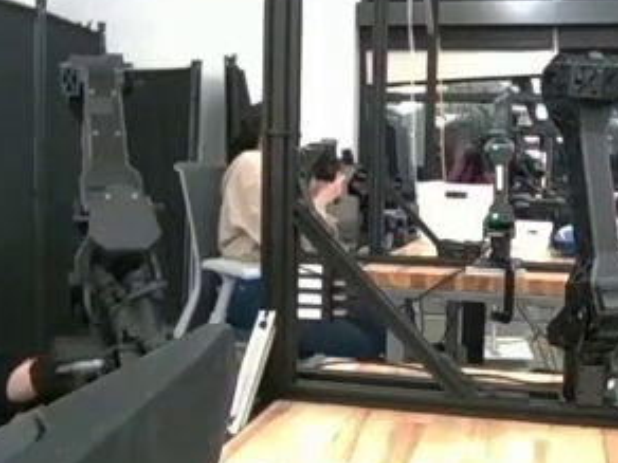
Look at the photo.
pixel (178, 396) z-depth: 90 millimeters
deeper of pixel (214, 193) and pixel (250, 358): pixel (214, 193)
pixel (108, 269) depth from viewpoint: 653 millimeters
